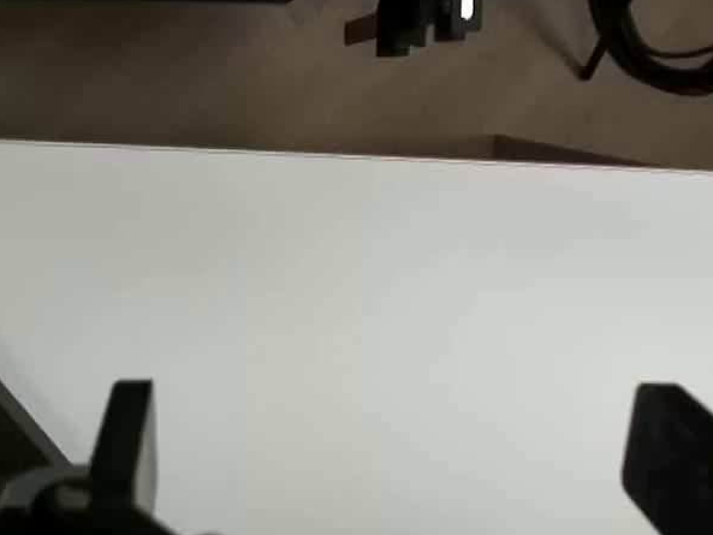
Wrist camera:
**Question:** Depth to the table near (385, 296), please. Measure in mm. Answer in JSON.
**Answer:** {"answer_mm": 629}

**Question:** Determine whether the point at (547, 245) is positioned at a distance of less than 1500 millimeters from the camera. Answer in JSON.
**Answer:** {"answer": true}

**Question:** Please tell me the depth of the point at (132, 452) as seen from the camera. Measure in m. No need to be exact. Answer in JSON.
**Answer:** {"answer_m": 0.12}

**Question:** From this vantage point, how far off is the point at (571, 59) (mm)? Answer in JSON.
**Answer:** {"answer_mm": 1478}

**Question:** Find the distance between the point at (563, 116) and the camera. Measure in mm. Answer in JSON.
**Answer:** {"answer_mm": 1498}

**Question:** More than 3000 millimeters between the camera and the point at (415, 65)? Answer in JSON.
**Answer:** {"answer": false}

